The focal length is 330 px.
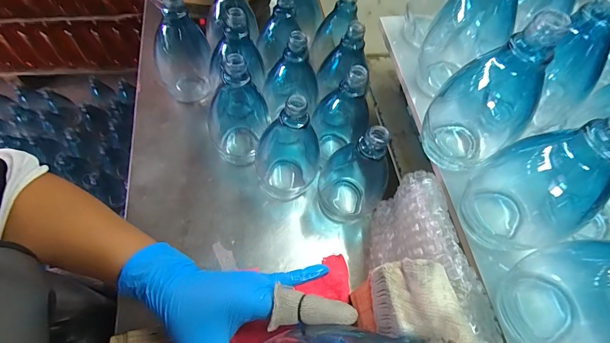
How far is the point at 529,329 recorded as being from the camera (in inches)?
9.71

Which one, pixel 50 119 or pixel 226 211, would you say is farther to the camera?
pixel 50 119

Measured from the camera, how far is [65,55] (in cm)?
119.6

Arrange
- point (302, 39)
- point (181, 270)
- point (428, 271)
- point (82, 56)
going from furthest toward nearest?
point (82, 56)
point (302, 39)
point (181, 270)
point (428, 271)

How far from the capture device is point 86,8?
105.2 centimetres

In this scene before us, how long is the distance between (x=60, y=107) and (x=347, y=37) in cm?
111.2

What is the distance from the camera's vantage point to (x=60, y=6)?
3.455ft

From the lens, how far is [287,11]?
0.413 metres

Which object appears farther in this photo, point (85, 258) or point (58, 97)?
point (58, 97)

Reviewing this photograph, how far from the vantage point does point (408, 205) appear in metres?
0.298

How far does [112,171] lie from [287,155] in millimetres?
746

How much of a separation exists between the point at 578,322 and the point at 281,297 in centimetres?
21.9

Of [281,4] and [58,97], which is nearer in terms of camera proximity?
[281,4]

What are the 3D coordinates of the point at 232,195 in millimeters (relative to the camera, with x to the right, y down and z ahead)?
(-91, 31, 412)

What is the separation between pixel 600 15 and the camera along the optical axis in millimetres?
242

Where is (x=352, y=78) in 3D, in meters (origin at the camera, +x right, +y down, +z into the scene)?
(0.049, -0.097, 0.343)

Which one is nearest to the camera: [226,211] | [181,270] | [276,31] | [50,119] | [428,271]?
[428,271]

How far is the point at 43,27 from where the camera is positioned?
110.6 centimetres

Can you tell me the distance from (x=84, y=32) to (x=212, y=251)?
1128 mm

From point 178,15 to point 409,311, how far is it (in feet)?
1.271

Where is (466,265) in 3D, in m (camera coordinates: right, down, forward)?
(0.122, 0.071, 0.249)

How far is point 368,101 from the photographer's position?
1.483 feet

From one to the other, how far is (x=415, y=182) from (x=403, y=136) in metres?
0.142
